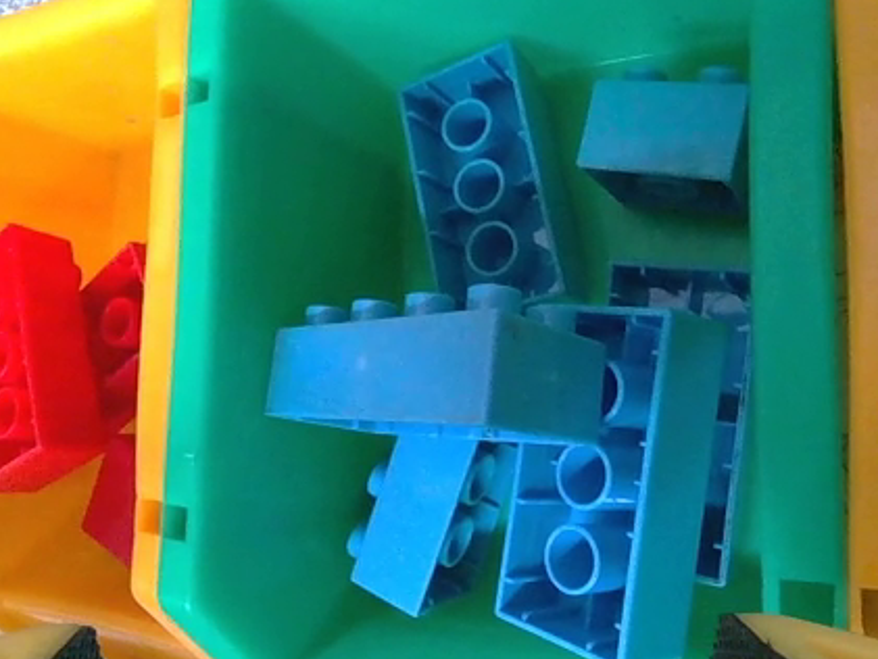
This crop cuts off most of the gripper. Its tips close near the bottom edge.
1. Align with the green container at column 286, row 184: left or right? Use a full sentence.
Measured against the claw, the green container at column 286, row 184 lies left.
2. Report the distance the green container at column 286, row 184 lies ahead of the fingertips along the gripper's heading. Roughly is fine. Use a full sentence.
In the gripper's forward direction, the gap from the tips to the green container at column 286, row 184 measures 0.11 m.
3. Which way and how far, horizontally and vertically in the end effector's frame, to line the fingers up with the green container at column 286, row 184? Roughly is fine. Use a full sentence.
The sideways and vertical offset from the gripper's axis to the green container at column 286, row 184 is 0.03 m left and 0.03 m up.
